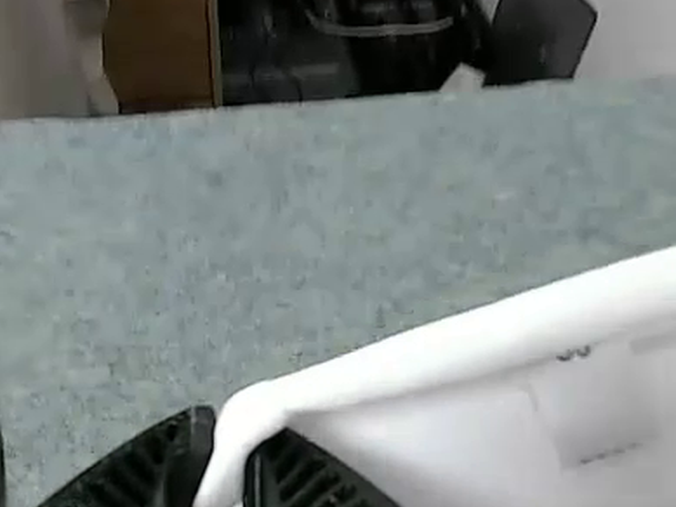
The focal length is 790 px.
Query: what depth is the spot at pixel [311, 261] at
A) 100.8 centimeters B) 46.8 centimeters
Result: B)
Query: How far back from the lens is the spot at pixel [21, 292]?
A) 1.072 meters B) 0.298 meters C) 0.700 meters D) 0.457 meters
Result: D)
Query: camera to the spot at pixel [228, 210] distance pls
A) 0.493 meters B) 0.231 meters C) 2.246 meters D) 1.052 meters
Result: A)
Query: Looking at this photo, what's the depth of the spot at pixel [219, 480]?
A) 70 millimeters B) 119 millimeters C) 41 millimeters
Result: B)
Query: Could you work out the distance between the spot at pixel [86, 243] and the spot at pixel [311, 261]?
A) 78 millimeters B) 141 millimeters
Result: B)
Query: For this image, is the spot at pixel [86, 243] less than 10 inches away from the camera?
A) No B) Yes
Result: A)
